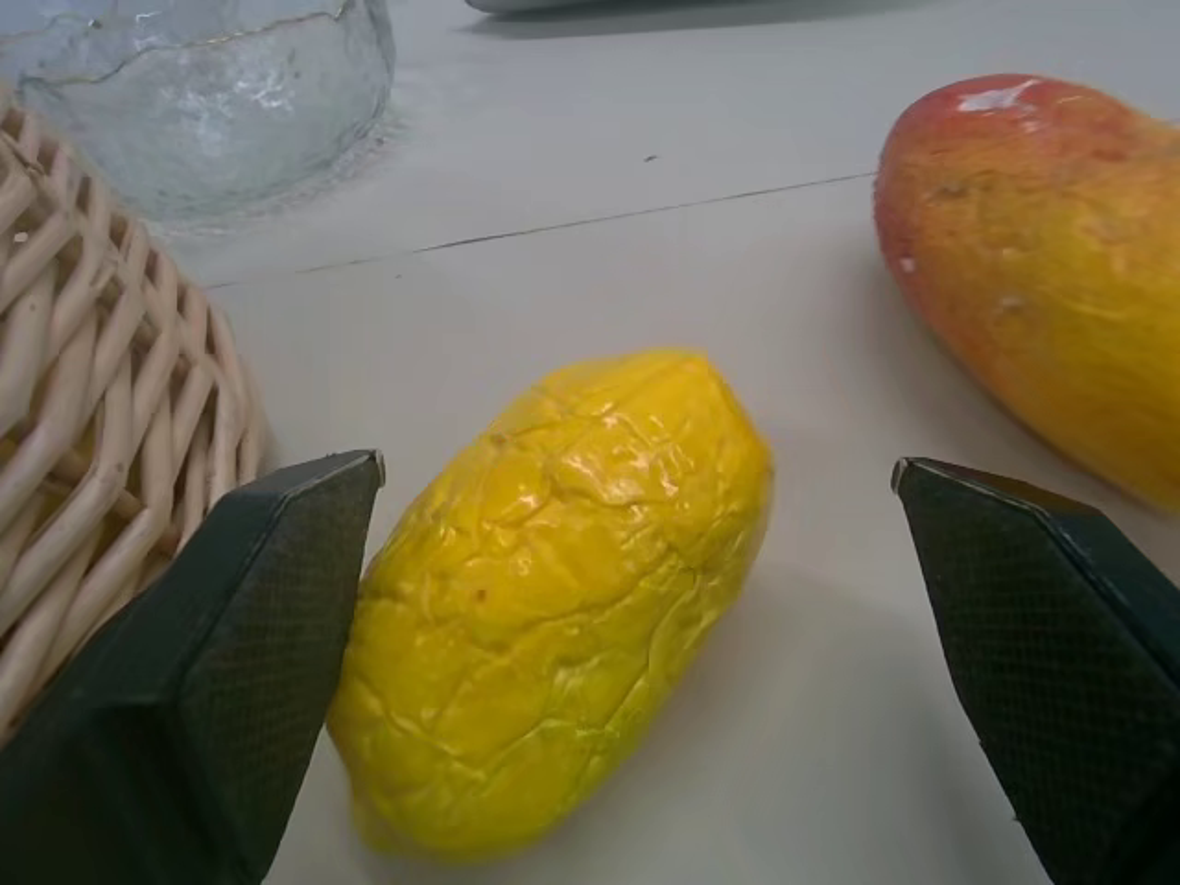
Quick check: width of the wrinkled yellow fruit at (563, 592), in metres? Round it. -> 0.04 metres
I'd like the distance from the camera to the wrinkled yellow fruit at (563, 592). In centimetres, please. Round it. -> 8 centimetres
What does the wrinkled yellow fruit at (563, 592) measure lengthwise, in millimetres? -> 78 millimetres
